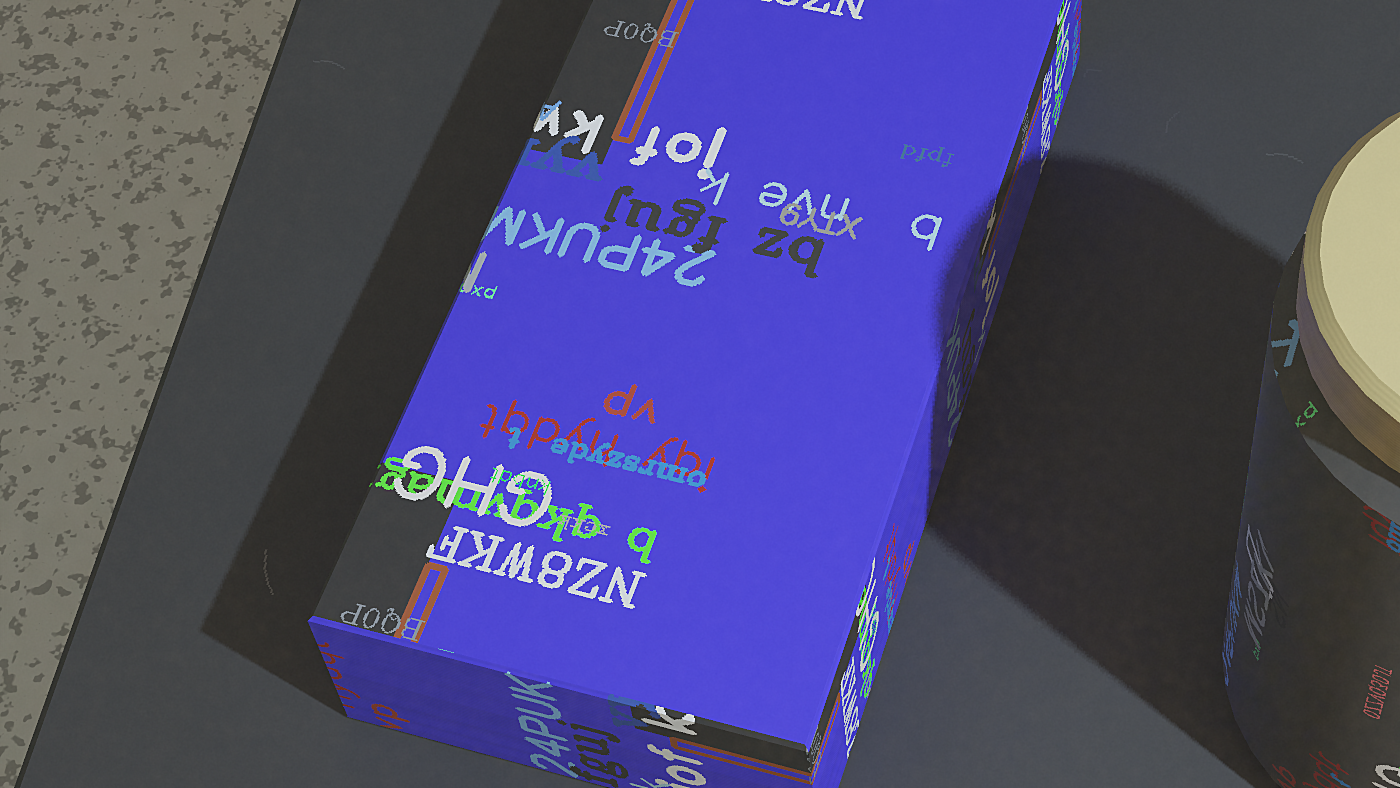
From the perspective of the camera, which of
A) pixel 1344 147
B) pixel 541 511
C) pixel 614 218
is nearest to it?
pixel 541 511

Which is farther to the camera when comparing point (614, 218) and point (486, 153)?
point (486, 153)

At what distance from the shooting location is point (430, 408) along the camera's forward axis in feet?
1.576

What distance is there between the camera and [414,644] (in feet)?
1.493

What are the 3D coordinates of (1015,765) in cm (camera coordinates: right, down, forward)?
(5.4, 6.4, 47.4)

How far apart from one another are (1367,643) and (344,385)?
211 millimetres

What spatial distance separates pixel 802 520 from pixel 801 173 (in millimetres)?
74

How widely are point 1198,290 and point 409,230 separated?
6.11 inches

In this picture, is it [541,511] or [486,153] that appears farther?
[486,153]

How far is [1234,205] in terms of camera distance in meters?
0.536

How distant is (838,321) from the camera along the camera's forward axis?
48.3cm

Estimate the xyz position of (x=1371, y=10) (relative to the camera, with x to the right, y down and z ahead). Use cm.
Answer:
(13.6, -7.8, 56.0)

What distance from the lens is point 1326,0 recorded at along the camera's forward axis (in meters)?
0.562

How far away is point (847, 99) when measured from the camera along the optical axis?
1.676 feet

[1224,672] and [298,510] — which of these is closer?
[1224,672]

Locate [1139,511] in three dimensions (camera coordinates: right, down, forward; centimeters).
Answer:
(8.0, 2.1, 50.0)

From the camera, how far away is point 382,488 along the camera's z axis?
18.59 inches

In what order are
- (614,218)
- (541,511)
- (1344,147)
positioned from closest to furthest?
(541,511)
(614,218)
(1344,147)

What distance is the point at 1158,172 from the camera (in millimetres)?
541

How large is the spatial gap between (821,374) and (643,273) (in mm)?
39

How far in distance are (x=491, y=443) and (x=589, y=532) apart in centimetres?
2.6

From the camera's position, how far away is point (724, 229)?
0.497 m

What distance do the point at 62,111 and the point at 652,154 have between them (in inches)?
44.05
